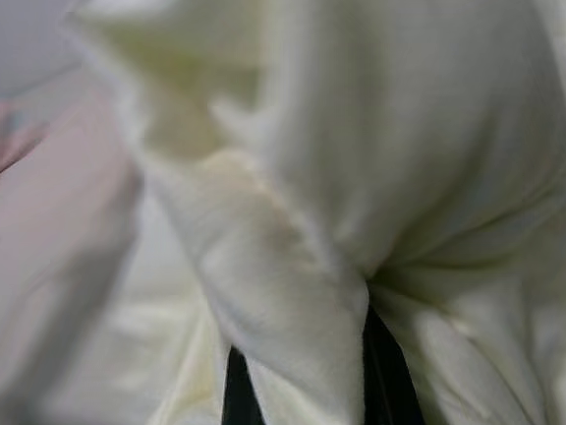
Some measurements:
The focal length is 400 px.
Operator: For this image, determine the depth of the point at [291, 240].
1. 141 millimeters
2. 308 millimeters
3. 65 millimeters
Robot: 3. 65 millimeters
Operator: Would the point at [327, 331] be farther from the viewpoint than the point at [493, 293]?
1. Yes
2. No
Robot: 2. No
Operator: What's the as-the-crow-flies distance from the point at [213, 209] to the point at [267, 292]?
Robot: 16 millimeters
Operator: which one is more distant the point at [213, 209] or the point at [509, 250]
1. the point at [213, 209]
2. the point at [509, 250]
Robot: 2. the point at [509, 250]
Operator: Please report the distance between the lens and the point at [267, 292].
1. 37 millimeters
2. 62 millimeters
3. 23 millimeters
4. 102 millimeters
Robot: 2. 62 millimeters
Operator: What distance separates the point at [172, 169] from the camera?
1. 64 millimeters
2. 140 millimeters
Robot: 1. 64 millimeters
